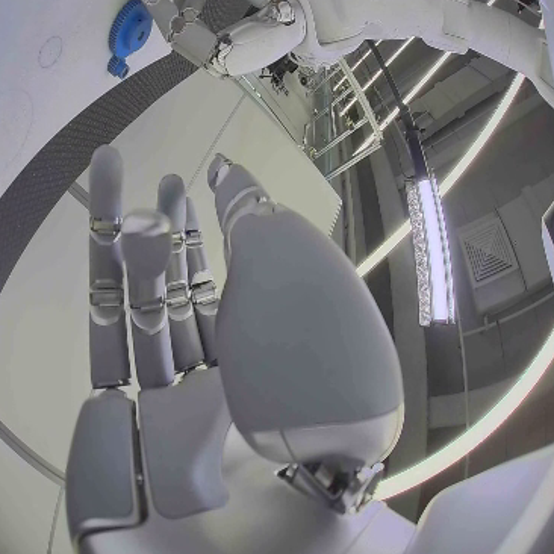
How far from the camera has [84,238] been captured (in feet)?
2.221

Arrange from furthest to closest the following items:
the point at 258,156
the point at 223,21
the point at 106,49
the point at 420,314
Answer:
1. the point at 258,156
2. the point at 420,314
3. the point at 223,21
4. the point at 106,49

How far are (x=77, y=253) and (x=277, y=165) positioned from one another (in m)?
1.116

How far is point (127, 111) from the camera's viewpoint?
0.824ft

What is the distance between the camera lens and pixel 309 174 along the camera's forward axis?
1167 millimetres

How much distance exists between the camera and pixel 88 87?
0.112 meters

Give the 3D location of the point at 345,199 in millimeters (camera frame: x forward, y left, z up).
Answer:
(2166, -788, 674)

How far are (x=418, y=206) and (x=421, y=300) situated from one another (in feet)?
0.755

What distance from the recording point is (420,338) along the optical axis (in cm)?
155.5

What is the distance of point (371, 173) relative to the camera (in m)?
2.239

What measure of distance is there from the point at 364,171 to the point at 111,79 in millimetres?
2658

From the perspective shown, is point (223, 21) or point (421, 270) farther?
point (421, 270)

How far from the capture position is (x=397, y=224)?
1.955 metres

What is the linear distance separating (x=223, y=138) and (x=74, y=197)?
811 mm

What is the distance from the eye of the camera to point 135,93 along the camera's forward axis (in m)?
0.232

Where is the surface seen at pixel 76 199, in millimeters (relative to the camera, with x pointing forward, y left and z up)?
(641, 971, 278)

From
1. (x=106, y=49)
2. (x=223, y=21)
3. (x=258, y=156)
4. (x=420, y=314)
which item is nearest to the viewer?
(x=106, y=49)

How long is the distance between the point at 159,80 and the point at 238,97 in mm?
778

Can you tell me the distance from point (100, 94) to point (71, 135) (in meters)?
0.056

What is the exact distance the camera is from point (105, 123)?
201mm

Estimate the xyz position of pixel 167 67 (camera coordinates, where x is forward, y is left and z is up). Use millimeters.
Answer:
(272, 208, 332)

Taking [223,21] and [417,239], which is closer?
[223,21]

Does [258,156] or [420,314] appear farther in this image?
[258,156]
